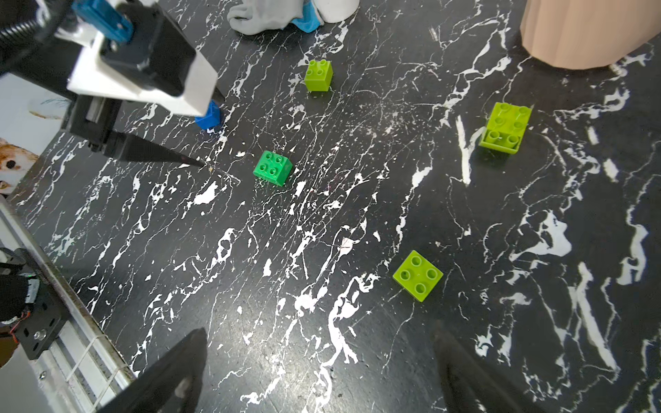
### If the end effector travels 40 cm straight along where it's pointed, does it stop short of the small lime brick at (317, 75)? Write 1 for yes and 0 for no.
0

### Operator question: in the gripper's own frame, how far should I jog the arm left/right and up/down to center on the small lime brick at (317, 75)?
0.8 cm left, 9.9 cm up

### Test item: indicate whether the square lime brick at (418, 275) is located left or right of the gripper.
right

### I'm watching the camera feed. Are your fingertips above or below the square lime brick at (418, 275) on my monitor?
below

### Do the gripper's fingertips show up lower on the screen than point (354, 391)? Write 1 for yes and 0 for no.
0

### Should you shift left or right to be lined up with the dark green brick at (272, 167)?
left

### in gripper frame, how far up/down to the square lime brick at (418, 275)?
5.8 cm down

